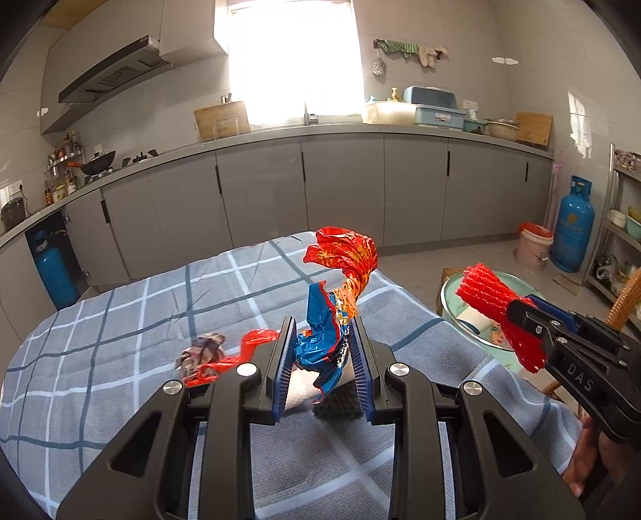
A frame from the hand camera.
From the viewpoint of this photo, the table at [119, 320] is 0.34 meters away.
From the viewpoint of this photo, the spot at [198, 190] is 1.13 meters away.
The table at [119, 320] and the spot at [198, 190] are 0.96 meters apart.
The real-world distance between the spot at [325, 309] and the spot at [261, 112] is approximately 1.74 meters.
The z-distance from the camera to the spot at [252, 123] is 1.46 meters.
Along the camera's viewing axis, the spot at [206, 85] is 1.27 meters out.
From the viewpoint of this photo, the spot at [149, 127] is 1.32 meters away.
